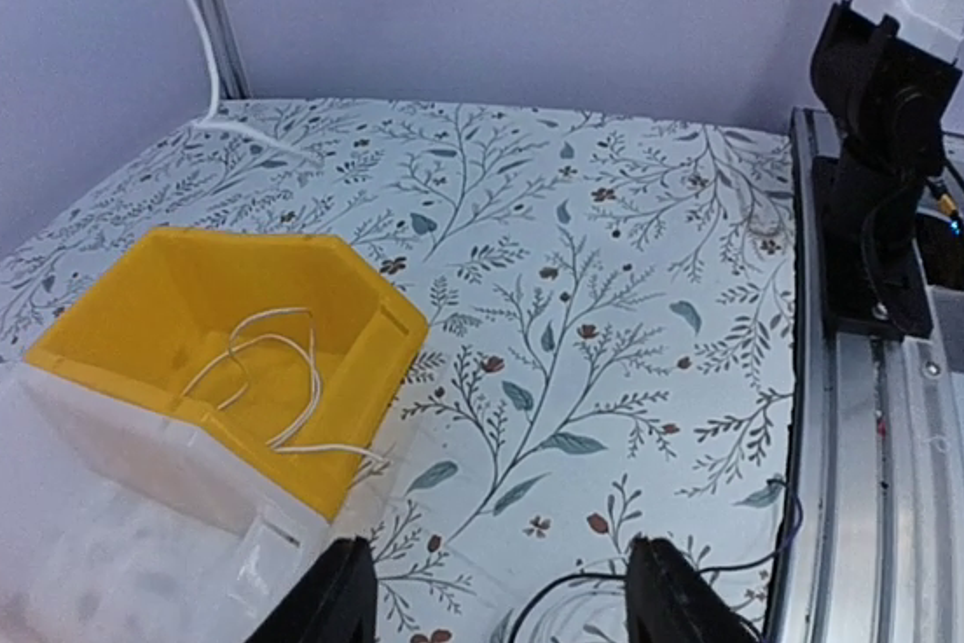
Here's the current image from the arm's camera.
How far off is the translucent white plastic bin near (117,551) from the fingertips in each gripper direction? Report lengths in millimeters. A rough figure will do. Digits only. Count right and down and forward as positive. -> [-190, +140, +84]
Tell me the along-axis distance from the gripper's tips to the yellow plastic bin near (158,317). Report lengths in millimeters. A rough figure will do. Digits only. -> 213
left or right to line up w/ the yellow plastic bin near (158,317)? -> left
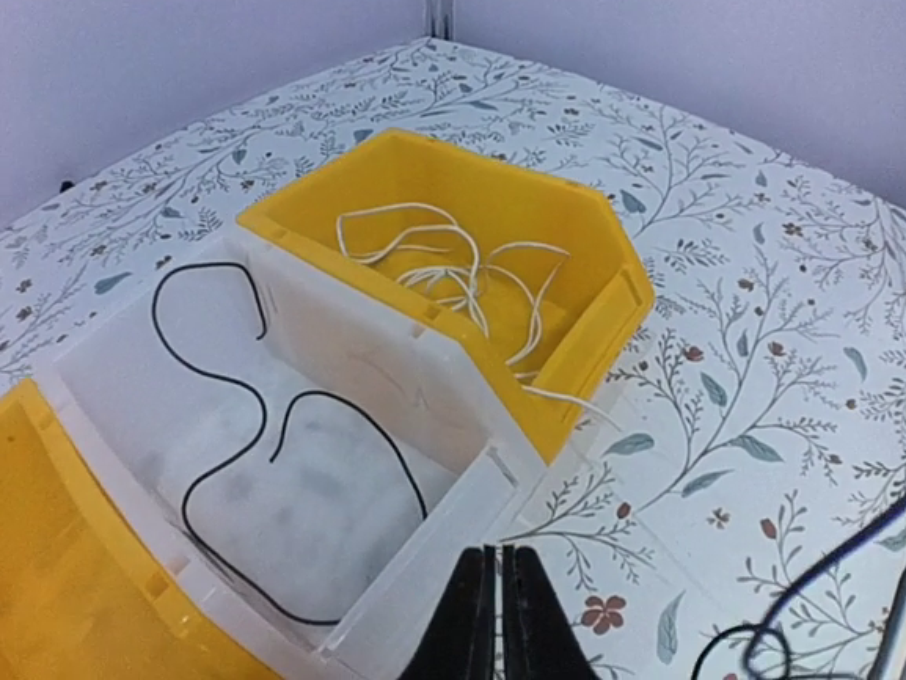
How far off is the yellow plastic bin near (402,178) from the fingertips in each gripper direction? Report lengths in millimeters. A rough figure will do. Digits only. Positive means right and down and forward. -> [-58, -16, +250]
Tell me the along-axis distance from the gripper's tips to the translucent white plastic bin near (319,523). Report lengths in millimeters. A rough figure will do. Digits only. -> 82
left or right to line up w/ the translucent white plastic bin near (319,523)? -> left
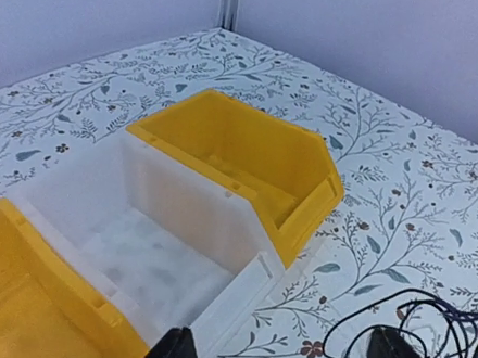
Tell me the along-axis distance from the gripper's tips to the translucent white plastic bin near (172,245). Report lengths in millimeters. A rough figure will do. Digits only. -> 184
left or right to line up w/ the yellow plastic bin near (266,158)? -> left
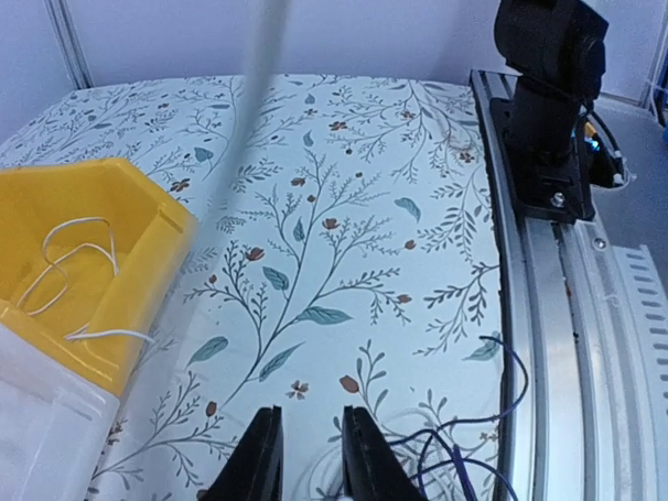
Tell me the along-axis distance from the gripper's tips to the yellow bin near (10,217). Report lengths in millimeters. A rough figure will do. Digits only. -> 150
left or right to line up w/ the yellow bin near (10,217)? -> left
